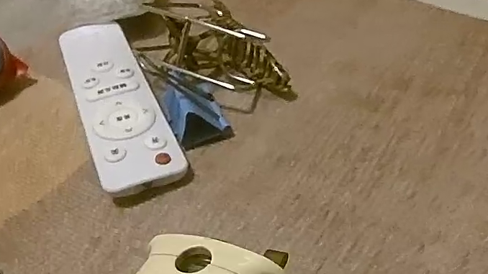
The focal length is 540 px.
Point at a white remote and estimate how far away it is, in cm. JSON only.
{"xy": [137, 152], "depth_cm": 24.3}
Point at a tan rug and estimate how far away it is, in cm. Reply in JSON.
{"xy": [429, 182], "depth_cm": 21.5}
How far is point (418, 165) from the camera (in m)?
0.223
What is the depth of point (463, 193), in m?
0.207
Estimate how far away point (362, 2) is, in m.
0.332
